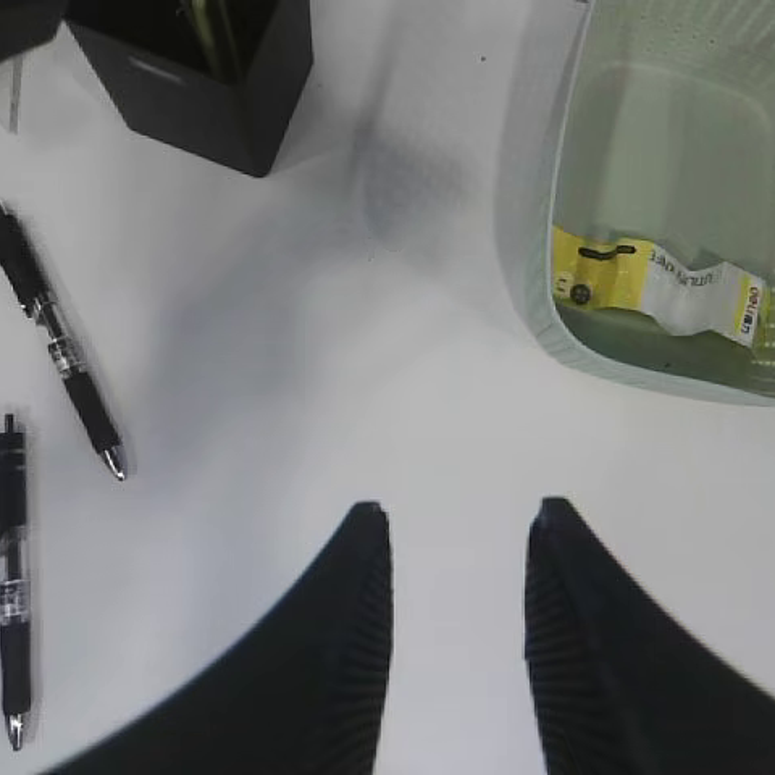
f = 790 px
Left or right: where is the black pen at (5, 238) relative to the jaws?
=> left
how far left right up down to get on the basket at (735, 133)
Report lengths in metres. Leave out the unit. Count left and up as positive.
=> -0.164, +0.002
What's the along-axis gap between the gripper tips and the basket? Report lengths in metres. Leave out the unit.
=> 0.357
How far forward along the approach axis does the black pen at (5, 238) sit relative to the gripper's fingertips? Report lengths in metres. Leave out the unit.
=> 0.274
